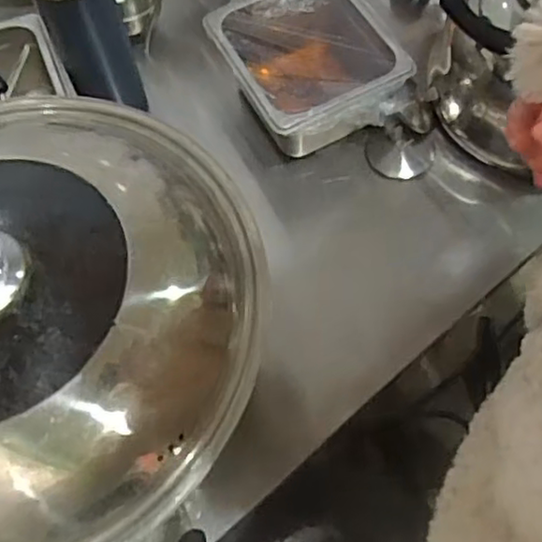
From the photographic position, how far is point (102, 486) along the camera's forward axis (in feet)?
1.318

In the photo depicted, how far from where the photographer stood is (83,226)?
1.296ft

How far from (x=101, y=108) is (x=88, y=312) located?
17.9cm

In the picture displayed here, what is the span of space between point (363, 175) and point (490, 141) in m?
0.139

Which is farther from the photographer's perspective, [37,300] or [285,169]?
[285,169]

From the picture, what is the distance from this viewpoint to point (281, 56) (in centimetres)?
64.1

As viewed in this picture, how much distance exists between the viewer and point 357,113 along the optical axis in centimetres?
61.9

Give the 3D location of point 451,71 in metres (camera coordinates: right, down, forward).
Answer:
(0.196, -0.217, 0.680)

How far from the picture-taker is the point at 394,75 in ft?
2.026

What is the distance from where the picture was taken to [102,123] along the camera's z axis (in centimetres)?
47.5

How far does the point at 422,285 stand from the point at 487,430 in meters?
0.285

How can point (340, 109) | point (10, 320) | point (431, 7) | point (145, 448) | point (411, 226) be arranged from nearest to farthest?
point (10, 320)
point (145, 448)
point (340, 109)
point (411, 226)
point (431, 7)

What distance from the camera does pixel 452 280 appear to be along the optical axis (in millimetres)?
652

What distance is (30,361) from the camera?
366 millimetres

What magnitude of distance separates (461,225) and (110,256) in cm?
39.6

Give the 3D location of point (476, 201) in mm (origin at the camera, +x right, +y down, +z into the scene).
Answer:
(216, -74, 674)

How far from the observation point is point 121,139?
46.5cm

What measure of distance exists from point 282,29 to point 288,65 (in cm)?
4.8

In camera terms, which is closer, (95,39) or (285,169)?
(95,39)

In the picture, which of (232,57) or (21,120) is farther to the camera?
(232,57)

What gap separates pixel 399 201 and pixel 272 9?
9.40 inches

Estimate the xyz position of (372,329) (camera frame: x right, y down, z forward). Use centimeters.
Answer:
(10.0, 5.4, 65.3)

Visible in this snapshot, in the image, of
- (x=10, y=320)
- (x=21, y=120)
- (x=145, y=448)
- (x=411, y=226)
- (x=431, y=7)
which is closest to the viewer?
(x=10, y=320)
